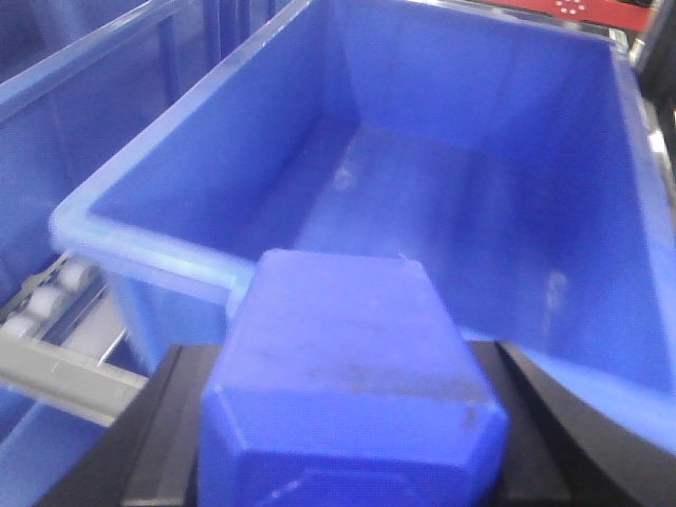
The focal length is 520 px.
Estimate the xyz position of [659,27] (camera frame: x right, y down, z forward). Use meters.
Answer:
(0.495, -0.321, 0.810)

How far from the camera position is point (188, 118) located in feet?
1.242

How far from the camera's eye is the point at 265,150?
535 mm

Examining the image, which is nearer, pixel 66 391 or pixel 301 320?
pixel 301 320

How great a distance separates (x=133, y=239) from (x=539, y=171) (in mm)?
510

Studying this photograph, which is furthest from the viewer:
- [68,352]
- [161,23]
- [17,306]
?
[161,23]

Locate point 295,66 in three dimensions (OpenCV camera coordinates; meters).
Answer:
(-0.045, -0.183, 0.563)

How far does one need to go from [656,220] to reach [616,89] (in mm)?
202

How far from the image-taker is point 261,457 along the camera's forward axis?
62mm

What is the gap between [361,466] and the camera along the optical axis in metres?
0.063

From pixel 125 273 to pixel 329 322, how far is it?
0.228 meters

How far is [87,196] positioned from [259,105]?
0.223 metres

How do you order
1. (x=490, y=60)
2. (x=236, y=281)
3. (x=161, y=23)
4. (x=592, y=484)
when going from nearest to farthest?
(x=592, y=484) → (x=236, y=281) → (x=161, y=23) → (x=490, y=60)

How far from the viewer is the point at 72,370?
0.412m

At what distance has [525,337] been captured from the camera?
458 mm

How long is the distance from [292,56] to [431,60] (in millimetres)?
171

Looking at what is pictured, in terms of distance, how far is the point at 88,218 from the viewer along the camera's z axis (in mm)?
300

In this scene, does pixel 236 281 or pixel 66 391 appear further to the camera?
pixel 66 391

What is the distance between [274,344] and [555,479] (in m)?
0.045

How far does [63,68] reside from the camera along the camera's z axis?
0.424 meters

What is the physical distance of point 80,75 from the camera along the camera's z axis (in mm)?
446

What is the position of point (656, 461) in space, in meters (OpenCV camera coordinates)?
(0.043, 0.030, 0.071)

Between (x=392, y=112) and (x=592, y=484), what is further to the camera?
(x=392, y=112)
